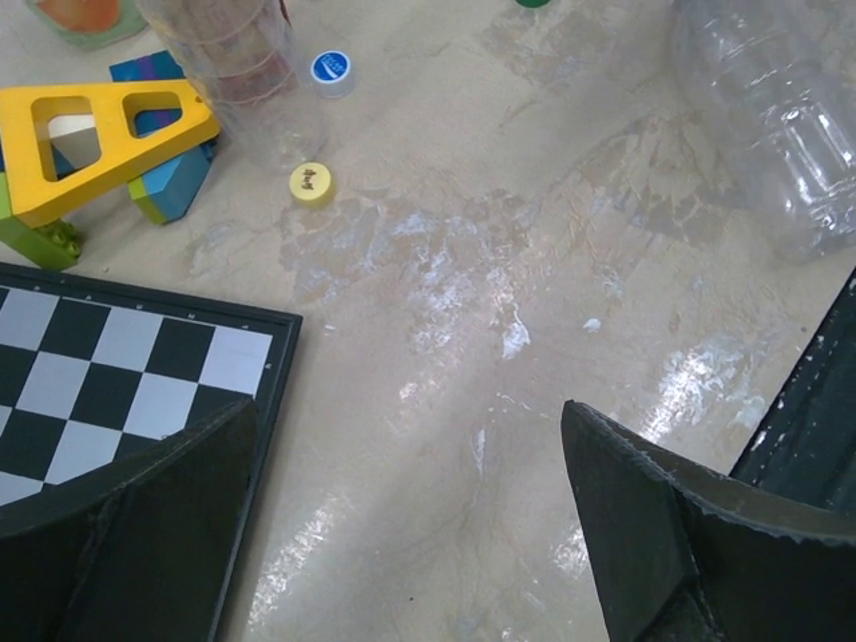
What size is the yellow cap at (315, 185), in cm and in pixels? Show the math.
Actual span ≈ 3.0 cm
Endpoints: (289, 185), (333, 185)
Apparent span = 333 - 289 = 44 px
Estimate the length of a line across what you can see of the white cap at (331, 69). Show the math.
Actual span ≈ 3.2 cm
Endpoints: (324, 54), (345, 96)
Apparent span = √((345 - 324)² + (96 - 54)²) = 47 px
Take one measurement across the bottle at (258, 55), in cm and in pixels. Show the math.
Actual span ≈ 6.0 cm
Endpoints: (202, 96), (291, 32)
Apparent span = √((291 - 202)² + (96 - 32)²) = 110 px
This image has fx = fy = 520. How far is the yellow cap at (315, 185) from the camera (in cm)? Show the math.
Depth = focal length · actual span / apparent span = 520 · 3.0 / 44 = 35.5 cm
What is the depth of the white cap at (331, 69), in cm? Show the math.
Depth = focal length · actual span / apparent span = 520 · 3.2 / 47 = 35.4 cm
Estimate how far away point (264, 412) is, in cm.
29.4
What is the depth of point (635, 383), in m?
0.305
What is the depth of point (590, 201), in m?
0.340
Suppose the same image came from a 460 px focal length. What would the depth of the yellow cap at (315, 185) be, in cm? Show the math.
Depth = focal length · actual span / apparent span = 460 · 3.0 / 44 = 31.4 cm
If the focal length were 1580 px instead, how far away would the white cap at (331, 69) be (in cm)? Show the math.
Depth = focal length · actual span / apparent span = 1580 · 3.2 / 47 = 107.6 cm
